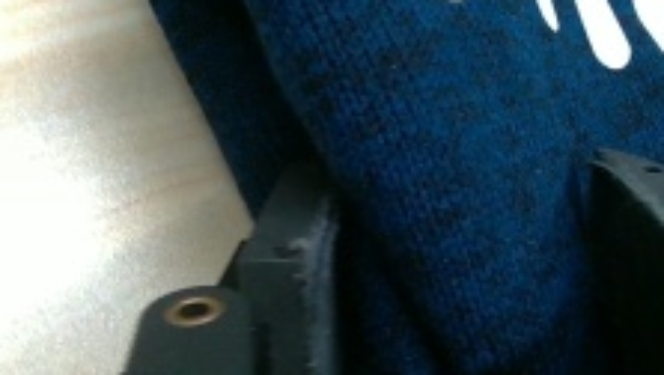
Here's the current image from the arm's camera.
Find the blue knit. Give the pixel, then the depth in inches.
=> [558, 75], 3.6 inches
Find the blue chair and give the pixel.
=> Not visible
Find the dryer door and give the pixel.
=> No dryer door in view
